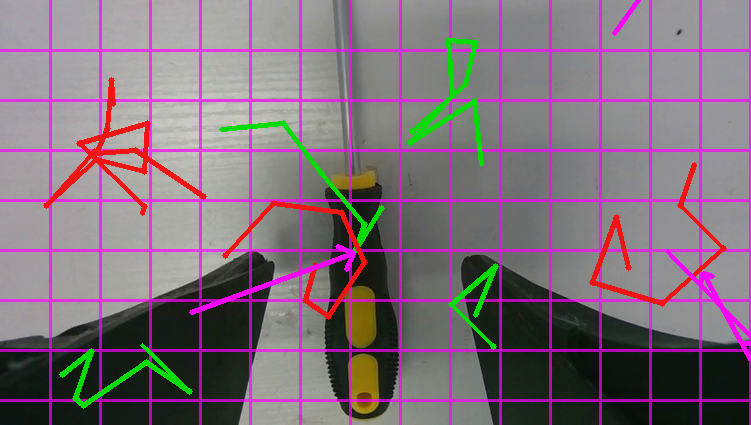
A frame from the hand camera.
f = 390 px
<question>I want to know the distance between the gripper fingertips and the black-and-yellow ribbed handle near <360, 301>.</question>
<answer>0.6 inches</answer>
